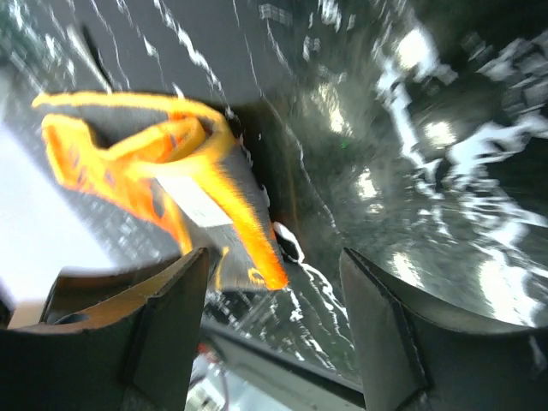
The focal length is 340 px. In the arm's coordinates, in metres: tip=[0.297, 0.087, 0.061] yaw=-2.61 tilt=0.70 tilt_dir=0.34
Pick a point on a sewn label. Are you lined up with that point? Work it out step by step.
Sewn label: at (199, 205)
Where the gripper would land if lowered straight down: (335, 194)
Gap right in the picture ≈ -0.074 m
Gap up in the picture ≈ -0.026 m
Picture right, in the arm's axes = (cos(yaw), sin(yaw)) = (cos(-2.61), sin(-2.61)) = (-0.862, -0.507)
Picture up, in the arm's axes = (-sin(yaw), cos(yaw)) = (0.507, -0.862)
Move = gap right × picture right + gap up × picture up = -0.074 × (-0.862, -0.507) + (-0.026) × (0.507, -0.862) = (0.051, 0.060) m
New position = tip + move = (0.297, 0.087) + (0.051, 0.060) = (0.348, 0.147) m
Length of the move = √(0.051² + 0.060²) = 0.079 m
Lined up (within 0.02 m)? 0.079 ≥ 0.02, so no
